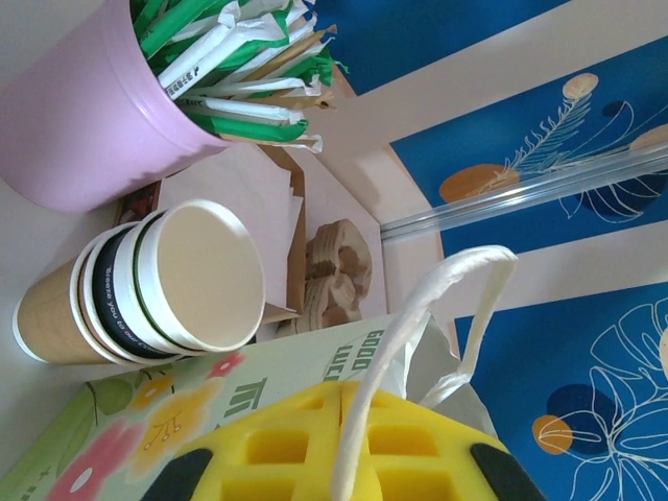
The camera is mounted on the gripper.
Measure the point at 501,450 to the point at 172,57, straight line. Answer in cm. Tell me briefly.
Roughly 24.4 cm.
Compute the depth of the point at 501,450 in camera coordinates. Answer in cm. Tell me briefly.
That's 6.3 cm.
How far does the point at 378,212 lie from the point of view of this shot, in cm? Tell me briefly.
I'd say 94.5 cm.
